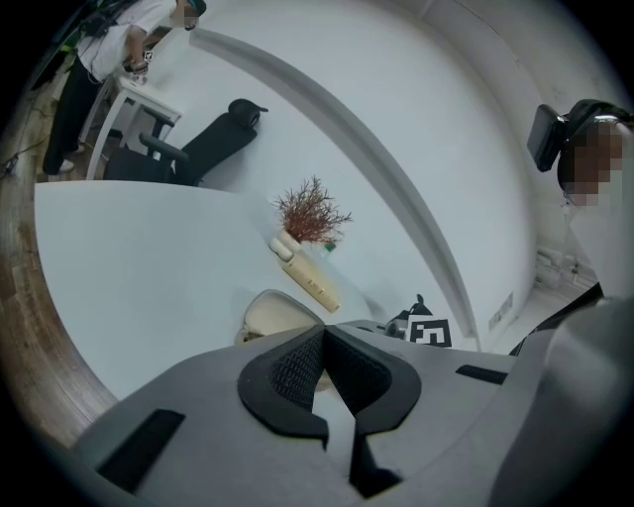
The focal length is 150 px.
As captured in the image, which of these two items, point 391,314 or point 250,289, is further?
point 391,314

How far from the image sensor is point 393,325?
0.193 meters

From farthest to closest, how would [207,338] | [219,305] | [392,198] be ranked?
[392,198] → [219,305] → [207,338]

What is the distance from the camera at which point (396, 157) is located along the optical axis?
718mm

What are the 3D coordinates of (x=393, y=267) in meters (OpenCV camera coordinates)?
(0.556, 0.108, 1.070)

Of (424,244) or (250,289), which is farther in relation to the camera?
(424,244)

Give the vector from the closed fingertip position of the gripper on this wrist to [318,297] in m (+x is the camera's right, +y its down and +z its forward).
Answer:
(-0.014, 0.086, 0.352)

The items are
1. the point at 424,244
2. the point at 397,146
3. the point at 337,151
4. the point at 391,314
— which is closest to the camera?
the point at 397,146

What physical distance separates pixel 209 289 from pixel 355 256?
3.068 feet

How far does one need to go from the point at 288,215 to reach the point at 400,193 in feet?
2.806

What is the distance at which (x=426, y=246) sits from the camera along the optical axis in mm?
1030

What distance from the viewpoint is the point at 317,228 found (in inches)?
18.02

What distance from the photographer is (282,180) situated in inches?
34.43

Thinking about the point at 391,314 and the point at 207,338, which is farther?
the point at 391,314

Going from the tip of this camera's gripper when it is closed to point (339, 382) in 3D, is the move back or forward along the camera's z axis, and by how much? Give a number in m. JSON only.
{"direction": "back", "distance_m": 0.025}

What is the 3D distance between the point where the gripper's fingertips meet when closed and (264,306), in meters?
0.153

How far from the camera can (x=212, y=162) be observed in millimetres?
642

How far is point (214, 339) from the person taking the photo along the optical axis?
0.499ft

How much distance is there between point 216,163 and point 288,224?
655 millimetres

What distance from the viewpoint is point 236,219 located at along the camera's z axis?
0.427m

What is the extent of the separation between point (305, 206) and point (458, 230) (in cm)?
110.6

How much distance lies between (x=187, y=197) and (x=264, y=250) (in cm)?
25.2

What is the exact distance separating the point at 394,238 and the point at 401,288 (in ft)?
1.436

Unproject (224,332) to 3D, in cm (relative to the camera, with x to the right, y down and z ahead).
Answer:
(-13.2, 10.8, 17.1)

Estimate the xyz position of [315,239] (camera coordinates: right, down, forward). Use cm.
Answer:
(-1.6, -4.8, 49.4)

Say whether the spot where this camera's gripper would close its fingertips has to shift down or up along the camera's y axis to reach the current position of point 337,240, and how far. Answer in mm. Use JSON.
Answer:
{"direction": "up", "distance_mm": 139}

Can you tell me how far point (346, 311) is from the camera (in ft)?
1.980
